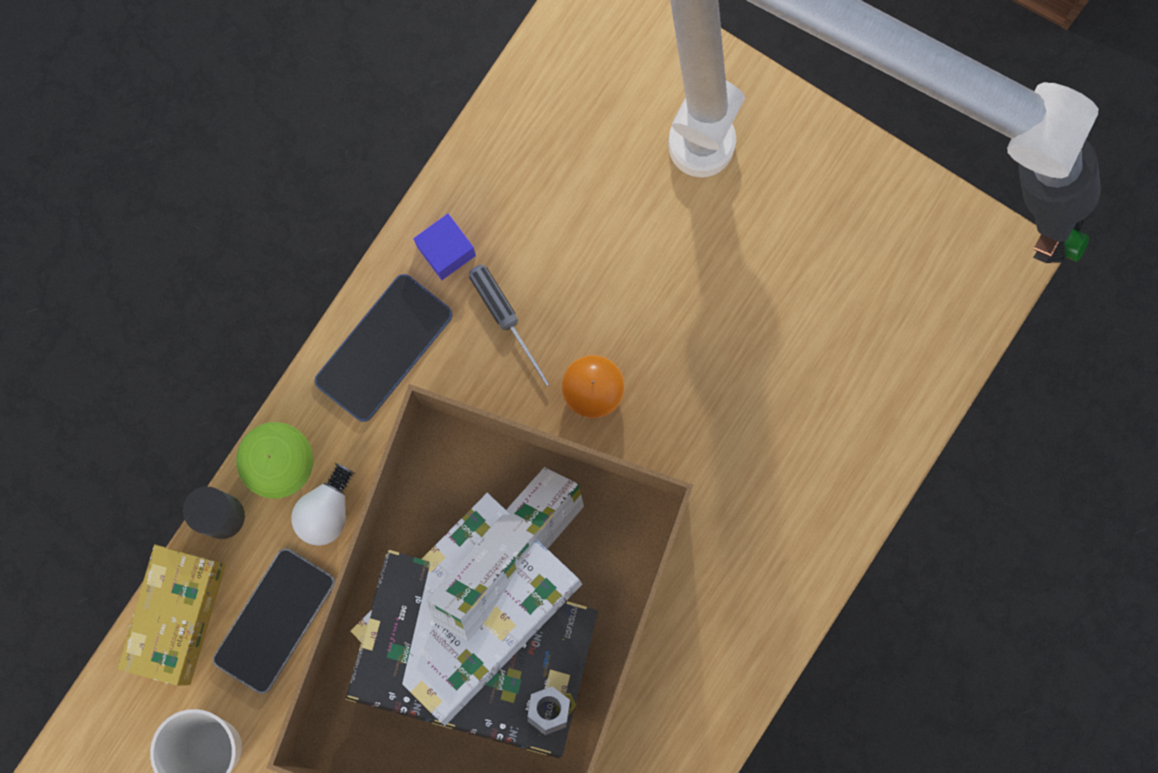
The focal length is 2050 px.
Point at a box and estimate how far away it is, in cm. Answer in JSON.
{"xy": [171, 616], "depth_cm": 205.9}
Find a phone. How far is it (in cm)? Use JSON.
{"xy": [383, 348], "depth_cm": 215.7}
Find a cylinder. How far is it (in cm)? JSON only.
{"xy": [213, 512], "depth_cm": 205.5}
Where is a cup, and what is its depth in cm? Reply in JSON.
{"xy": [195, 744], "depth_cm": 210.7}
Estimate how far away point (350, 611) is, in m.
2.125
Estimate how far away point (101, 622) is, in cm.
276.1
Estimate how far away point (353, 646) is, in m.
2.120
